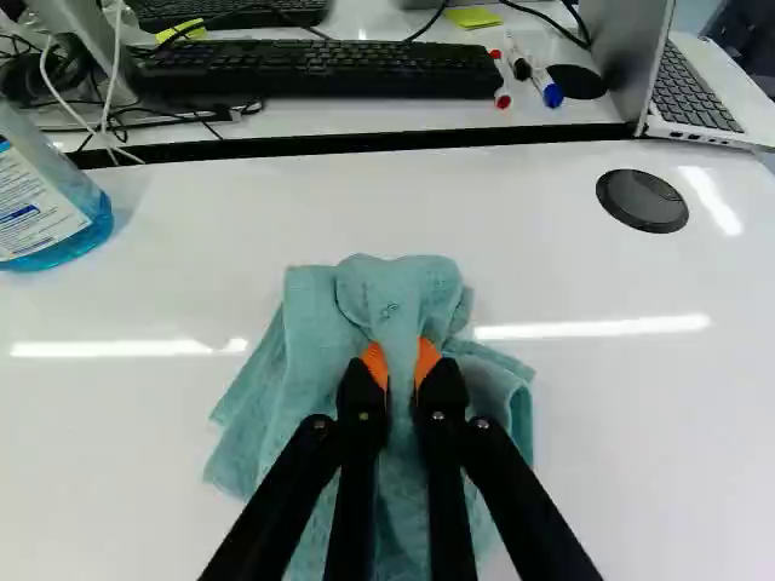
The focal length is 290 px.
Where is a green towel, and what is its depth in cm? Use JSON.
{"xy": [365, 299], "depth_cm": 17.2}
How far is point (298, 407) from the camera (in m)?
0.165
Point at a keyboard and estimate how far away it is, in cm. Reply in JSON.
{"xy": [208, 67], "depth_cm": 33.0}
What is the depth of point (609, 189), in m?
0.292
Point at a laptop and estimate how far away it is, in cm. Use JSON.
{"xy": [676, 85], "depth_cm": 36.3}
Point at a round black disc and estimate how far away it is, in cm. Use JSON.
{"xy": [642, 200], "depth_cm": 28.4}
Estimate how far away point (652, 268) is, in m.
0.250
